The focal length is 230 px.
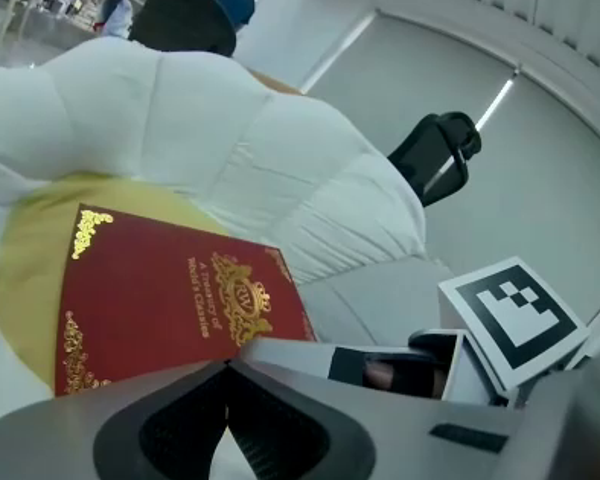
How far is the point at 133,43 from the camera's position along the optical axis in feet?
0.924

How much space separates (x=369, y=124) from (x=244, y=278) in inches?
95.43

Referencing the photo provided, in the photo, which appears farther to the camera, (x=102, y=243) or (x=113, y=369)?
(x=102, y=243)

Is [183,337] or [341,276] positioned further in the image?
[341,276]

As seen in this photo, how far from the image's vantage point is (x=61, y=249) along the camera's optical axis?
5.59 inches

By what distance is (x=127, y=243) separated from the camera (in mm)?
159

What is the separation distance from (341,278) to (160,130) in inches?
16.27

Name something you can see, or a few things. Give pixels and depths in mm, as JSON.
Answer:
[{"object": "book", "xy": [168, 302], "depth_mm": 162}]

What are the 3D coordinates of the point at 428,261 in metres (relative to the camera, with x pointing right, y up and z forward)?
(0.254, -0.040, 0.454)

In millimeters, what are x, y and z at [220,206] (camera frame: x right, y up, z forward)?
(-149, 65, 414)

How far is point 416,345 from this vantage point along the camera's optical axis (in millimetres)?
106

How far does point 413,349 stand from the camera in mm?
106

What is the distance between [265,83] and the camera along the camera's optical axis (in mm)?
2596

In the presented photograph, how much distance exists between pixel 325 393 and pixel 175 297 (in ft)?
0.475

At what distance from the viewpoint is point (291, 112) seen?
1.519ft

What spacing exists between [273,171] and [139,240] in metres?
0.303

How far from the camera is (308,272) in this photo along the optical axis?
413 mm

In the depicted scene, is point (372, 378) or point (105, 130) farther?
point (105, 130)
